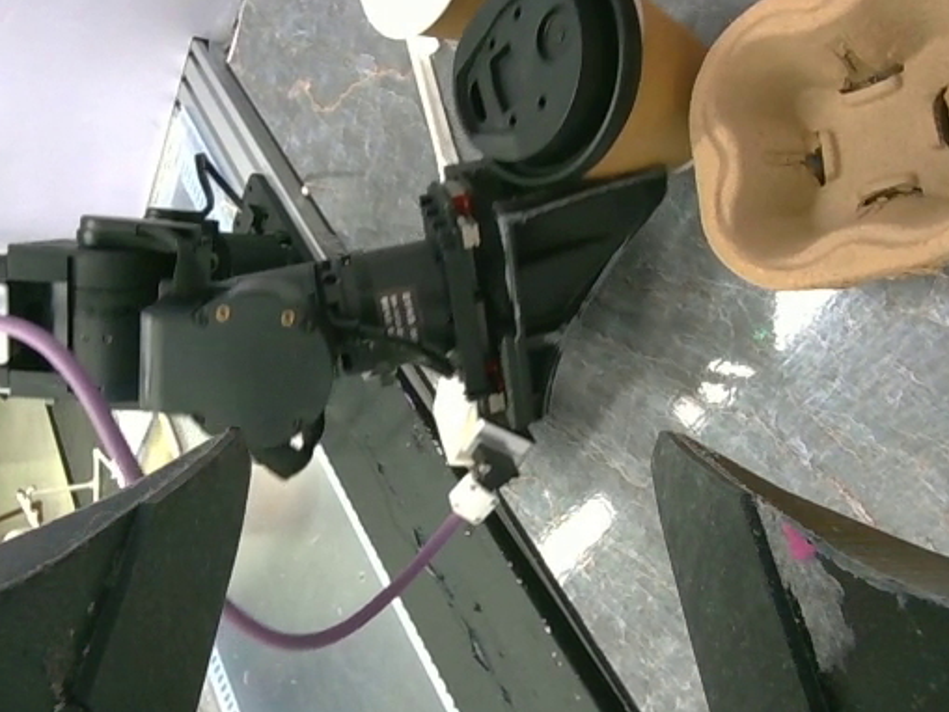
- Is the separation between the lid at 547,62 and the tool tip below 0.2 meters? Yes or no?
- Yes.
